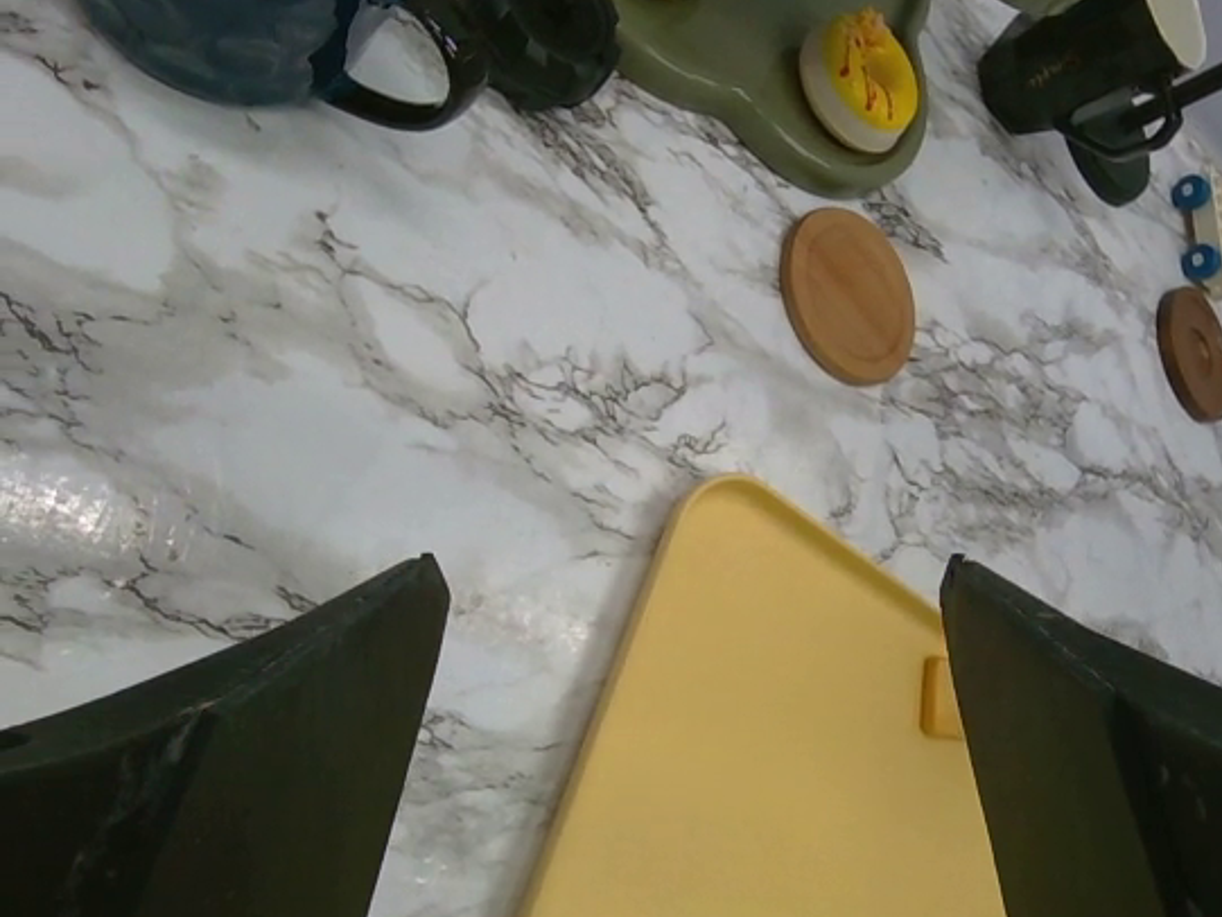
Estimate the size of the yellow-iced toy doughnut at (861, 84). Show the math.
Physical size ≈ 6.6 cm
Opposite edges: (822, 25), (898, 139)
Size in pixels = sqrt((898 - 822)^2 + (139 - 25)^2) = 137 px
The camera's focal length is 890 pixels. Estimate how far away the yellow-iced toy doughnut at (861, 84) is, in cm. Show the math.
Depth = focal length * physical size / size in pixels = 890 * 6.6 / 137 = 42.9 cm
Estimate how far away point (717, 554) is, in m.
0.355
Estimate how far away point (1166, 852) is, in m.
0.075
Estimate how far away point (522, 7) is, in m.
0.309
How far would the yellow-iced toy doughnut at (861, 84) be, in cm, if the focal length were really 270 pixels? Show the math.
Depth = focal length * physical size / size in pixels = 270 * 6.6 / 137 = 13.0 cm
